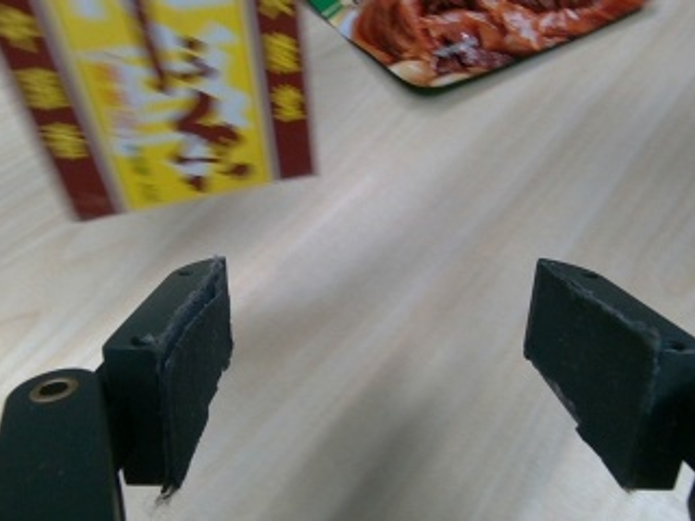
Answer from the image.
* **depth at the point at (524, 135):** 207 millimeters
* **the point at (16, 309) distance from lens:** 166 millimeters
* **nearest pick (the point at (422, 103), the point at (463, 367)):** The point at (463, 367)
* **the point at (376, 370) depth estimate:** 152 millimeters
